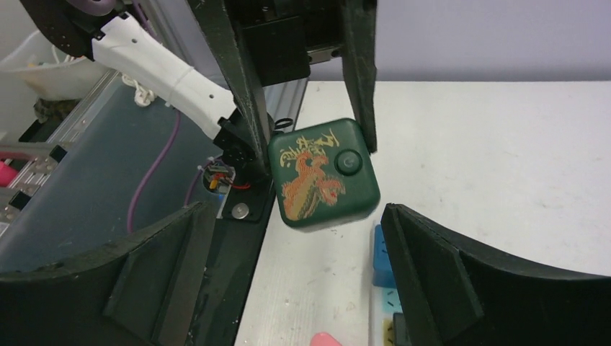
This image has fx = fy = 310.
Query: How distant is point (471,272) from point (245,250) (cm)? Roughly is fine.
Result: 44 centimetres
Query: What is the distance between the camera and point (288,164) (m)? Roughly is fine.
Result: 0.17 metres
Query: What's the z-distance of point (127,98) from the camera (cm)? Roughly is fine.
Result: 79 centimetres
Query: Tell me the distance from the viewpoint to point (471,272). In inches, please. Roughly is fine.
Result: 3 inches
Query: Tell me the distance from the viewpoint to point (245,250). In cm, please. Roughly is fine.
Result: 49 centimetres
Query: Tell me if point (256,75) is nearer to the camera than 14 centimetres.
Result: no
